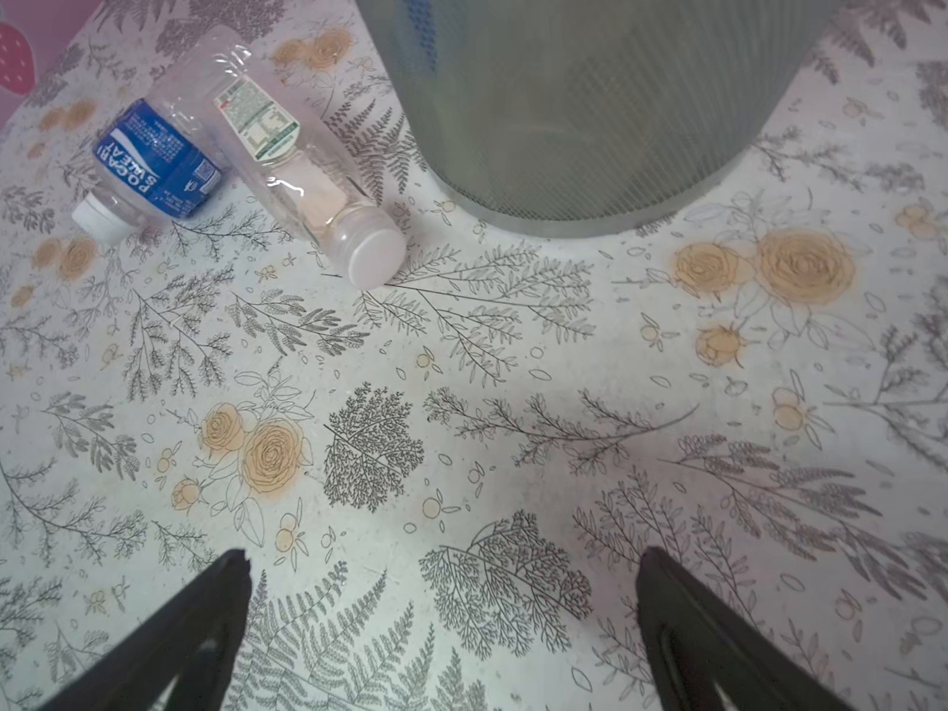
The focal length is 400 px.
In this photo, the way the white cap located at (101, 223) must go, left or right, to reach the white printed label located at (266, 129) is right.
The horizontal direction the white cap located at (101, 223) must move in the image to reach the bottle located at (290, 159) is right.
